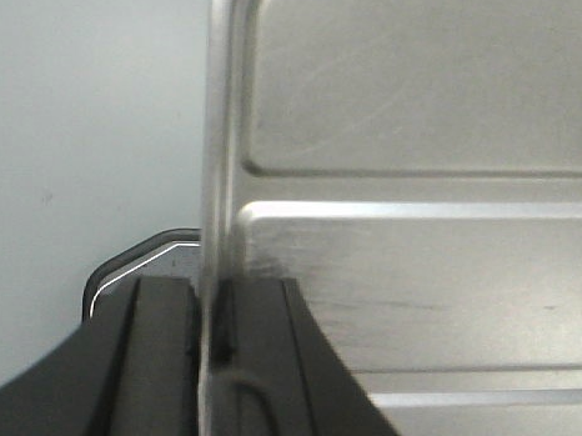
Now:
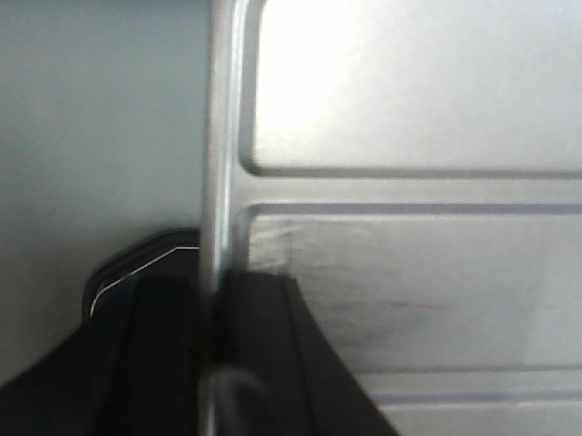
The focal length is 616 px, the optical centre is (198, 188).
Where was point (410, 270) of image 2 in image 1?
[411, 271]
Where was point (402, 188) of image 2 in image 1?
[404, 189]
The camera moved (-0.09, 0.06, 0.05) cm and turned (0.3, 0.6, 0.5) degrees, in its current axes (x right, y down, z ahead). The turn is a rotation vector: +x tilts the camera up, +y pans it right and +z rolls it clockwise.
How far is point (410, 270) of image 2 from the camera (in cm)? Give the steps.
Match in image 1: (411, 271)
Lens distortion: small
Without the rotation = (411, 271) rotated by (-0.3, -0.6, -0.5) degrees = (405, 272)
Shift in x = 405 - 410 = -5 px, too small to triangulate
Depth ≈ 13.1 cm
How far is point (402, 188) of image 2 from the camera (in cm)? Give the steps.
Match in image 1: (404, 189)
Lens distortion: small
Without the rotation = (404, 189) rotated by (-0.3, -0.6, -0.5) degrees = (397, 190)
Shift in x = 397 - 402 = -5 px, too small to triangulate
Depth ≈ 12.6 cm
